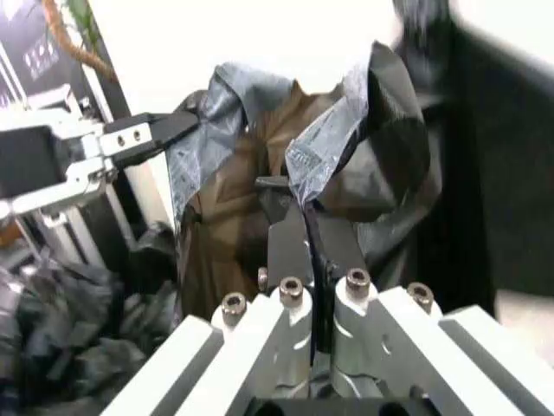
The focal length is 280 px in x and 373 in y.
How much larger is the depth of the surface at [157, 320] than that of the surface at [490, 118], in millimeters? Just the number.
584
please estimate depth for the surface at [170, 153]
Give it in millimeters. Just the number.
194
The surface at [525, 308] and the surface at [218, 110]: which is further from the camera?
surface at [525, 308]
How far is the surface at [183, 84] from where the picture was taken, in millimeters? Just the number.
672
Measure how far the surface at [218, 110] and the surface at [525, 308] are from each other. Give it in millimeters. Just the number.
547
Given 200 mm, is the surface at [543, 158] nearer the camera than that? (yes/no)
no
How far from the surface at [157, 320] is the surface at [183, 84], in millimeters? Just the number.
619
